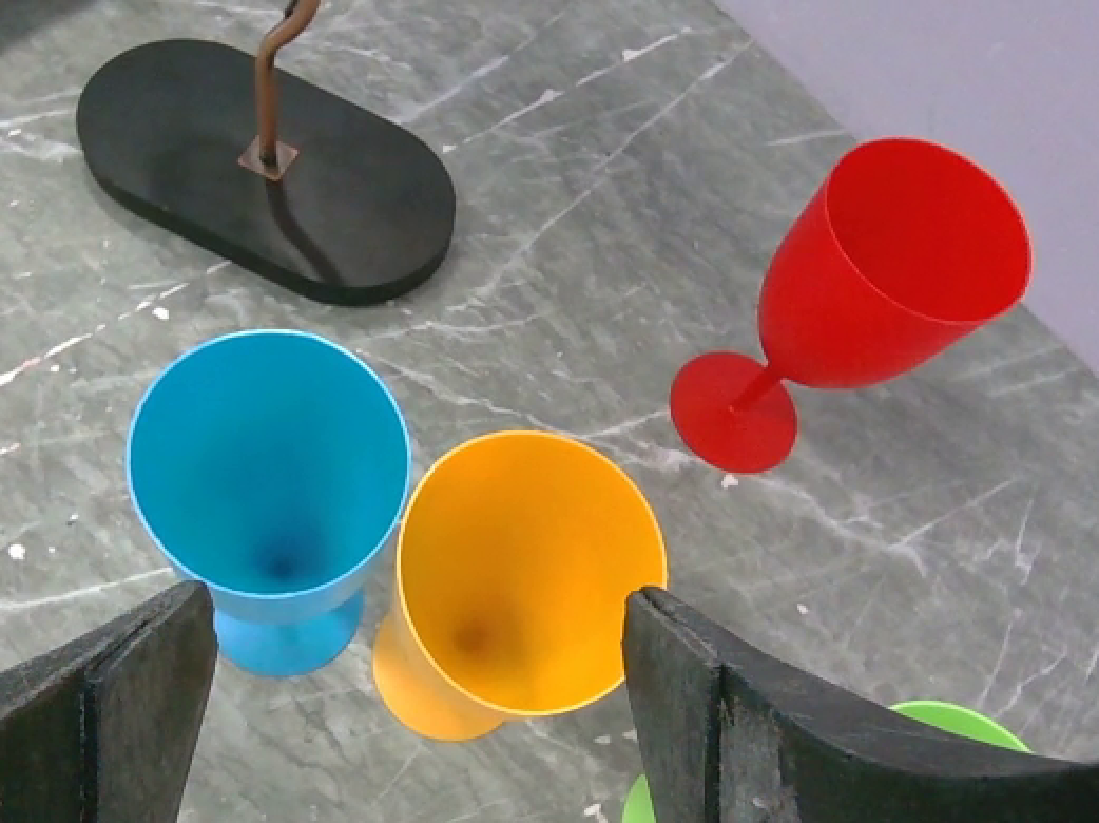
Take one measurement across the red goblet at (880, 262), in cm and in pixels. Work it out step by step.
True span ≈ 18.1 cm
Opposite edges: (671, 403), (997, 184)
Span in the image = √((997 - 671)² + (403 - 184)²) = 393 px
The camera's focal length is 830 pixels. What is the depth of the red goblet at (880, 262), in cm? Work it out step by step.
Depth = focal length · true span / span in the image = 830 · 18.1 / 393 = 38.2 cm
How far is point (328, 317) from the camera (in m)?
0.45
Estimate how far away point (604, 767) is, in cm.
38.6
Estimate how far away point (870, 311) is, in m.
0.30
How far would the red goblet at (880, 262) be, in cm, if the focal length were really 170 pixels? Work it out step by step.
Depth = focal length · true span / span in the image = 170 · 18.1 / 393 = 7.8 cm
